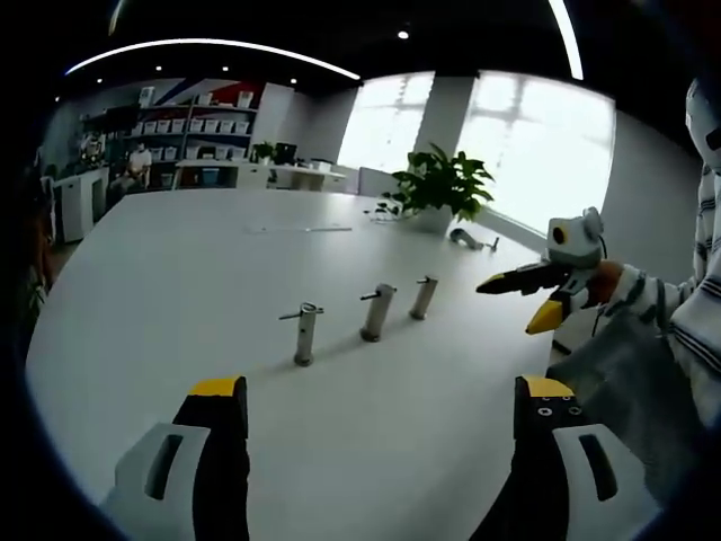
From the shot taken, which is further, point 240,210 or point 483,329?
point 240,210

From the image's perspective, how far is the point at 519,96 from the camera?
1757 millimetres

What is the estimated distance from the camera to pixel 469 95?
2150 millimetres

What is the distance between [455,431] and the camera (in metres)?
0.174

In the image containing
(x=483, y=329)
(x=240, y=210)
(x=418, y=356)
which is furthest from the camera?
(x=240, y=210)

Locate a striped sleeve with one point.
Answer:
[660, 304]

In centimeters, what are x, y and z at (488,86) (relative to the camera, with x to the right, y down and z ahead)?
(136.3, -232.0, 198.2)

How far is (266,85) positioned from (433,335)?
602.6 centimetres

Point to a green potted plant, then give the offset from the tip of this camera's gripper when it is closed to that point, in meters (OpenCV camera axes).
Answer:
(444, 187), offset (0.261, -0.405, 0.748)

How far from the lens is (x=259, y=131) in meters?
4.092

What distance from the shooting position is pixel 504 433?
175mm

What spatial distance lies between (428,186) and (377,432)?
87.6cm

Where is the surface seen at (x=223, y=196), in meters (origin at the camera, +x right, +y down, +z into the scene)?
(-0.550, -0.286, 0.697)

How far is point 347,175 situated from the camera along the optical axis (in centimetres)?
398.3

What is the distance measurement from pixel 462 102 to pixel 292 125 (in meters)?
4.101

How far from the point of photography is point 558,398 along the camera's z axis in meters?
0.074

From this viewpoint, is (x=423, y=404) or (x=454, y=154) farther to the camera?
(x=454, y=154)

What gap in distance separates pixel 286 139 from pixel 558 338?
20.290 ft

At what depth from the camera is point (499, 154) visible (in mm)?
2140
